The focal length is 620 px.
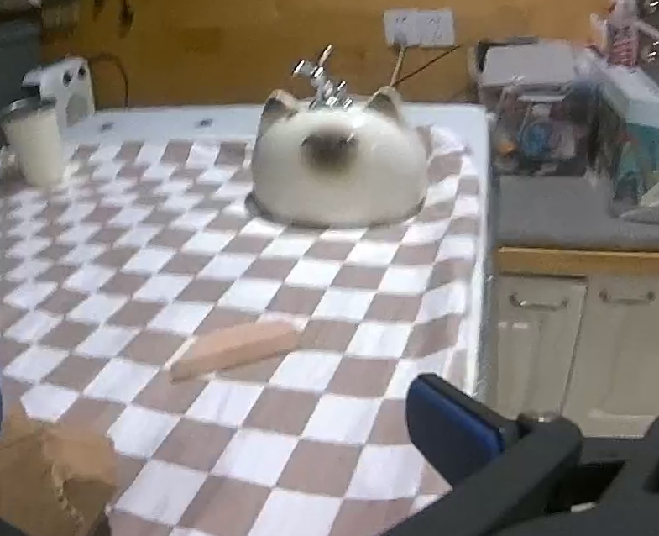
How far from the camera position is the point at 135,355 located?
0.43m

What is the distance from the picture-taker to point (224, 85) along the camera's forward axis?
1595mm

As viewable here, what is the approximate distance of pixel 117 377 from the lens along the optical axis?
0.41 m

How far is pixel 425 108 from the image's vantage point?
0.92m

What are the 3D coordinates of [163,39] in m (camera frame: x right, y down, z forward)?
(-0.435, -0.618, 1.570)

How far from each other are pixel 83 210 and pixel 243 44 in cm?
101.3

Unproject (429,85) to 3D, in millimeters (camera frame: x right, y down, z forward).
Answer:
(254, -437, 1478)

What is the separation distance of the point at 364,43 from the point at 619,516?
151.9 cm

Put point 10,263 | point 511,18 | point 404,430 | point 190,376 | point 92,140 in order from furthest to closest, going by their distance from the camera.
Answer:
point 511,18 → point 92,140 → point 10,263 → point 190,376 → point 404,430

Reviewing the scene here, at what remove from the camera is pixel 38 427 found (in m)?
0.28

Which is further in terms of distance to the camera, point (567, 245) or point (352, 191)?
point (567, 245)

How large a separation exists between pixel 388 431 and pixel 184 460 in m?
0.12

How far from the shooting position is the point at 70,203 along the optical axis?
679 millimetres

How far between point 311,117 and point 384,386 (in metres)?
0.28

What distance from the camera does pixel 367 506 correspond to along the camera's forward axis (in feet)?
1.00

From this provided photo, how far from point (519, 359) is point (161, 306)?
817 mm

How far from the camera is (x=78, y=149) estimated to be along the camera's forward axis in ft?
2.67

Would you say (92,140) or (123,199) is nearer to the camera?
(123,199)

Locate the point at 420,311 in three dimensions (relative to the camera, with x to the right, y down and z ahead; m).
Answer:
(0.067, 0.032, 0.456)

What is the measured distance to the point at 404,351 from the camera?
1.365 feet

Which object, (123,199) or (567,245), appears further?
(567,245)

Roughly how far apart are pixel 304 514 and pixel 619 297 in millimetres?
886

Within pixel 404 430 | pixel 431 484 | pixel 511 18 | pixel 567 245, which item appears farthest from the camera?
pixel 511 18
